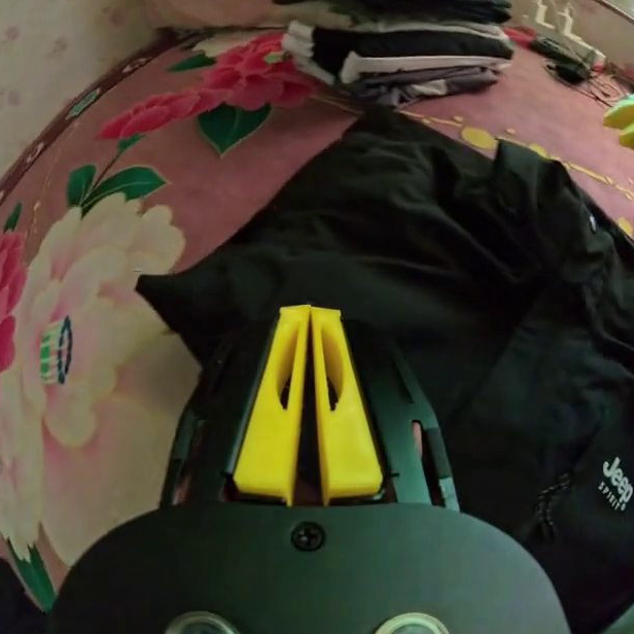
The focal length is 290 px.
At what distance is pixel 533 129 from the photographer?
361mm

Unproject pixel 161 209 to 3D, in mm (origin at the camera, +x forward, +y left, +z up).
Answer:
(398, 244, 168)

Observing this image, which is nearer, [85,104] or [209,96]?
[209,96]

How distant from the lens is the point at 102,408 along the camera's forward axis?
295 millimetres

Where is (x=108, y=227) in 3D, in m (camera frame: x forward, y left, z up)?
(0.409, 0.358, 0.153)

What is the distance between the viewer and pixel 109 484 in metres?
0.258

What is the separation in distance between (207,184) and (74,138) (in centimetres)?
75.8

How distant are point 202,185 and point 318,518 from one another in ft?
1.519

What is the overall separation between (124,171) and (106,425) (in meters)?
0.484

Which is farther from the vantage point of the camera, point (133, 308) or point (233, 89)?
point (233, 89)

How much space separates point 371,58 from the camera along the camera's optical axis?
1.040 ft

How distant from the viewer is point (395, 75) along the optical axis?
357 mm

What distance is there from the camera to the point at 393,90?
38.0cm

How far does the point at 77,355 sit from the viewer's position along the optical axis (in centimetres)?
33.0

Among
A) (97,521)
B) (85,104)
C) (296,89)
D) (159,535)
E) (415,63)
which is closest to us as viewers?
(159,535)

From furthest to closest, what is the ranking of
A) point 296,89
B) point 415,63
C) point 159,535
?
point 296,89, point 415,63, point 159,535

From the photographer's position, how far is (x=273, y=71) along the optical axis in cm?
52.5

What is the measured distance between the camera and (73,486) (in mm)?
262

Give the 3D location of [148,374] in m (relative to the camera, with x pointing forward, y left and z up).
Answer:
(0.301, 0.196, -0.067)

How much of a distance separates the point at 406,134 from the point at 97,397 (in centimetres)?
53.1

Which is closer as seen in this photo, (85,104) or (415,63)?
(415,63)

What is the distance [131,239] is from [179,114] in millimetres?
359

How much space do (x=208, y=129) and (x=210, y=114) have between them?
0.194 feet
